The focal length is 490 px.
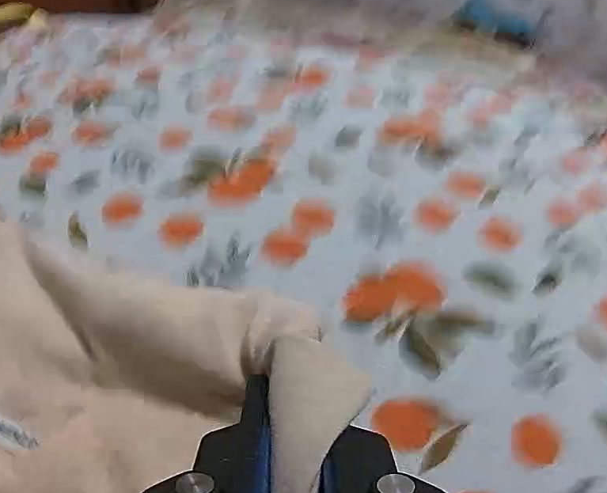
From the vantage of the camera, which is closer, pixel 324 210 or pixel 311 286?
pixel 311 286

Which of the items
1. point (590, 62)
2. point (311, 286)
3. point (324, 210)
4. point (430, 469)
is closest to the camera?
point (430, 469)

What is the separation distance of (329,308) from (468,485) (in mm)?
98

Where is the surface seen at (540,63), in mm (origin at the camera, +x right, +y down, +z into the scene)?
(667, -519, 1221)

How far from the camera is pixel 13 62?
439 mm

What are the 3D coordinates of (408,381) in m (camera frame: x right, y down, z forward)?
(0.043, 0.054, 0.193)

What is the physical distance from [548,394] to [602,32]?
6.615ft

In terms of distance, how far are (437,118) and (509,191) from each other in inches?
3.51

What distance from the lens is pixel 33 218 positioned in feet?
0.862

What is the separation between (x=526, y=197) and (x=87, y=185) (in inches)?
10.75

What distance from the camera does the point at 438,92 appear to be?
38.5 cm

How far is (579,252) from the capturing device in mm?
258

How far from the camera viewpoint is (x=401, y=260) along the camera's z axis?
0.245 meters

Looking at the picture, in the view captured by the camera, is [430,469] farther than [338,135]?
No

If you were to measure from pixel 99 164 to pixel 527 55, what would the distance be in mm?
1322

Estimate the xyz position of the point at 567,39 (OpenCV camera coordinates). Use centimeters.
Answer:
(106.9, -84.8, 169.3)

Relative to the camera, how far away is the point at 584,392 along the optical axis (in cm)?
19.1

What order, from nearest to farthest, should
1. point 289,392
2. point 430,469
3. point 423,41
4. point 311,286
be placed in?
point 289,392 → point 430,469 → point 311,286 → point 423,41

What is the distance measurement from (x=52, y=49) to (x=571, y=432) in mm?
556

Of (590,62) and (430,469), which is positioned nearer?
(430,469)

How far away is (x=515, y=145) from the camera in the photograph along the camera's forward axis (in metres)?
0.337

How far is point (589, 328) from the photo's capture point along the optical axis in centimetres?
21.7

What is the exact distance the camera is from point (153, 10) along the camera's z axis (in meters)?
1.319
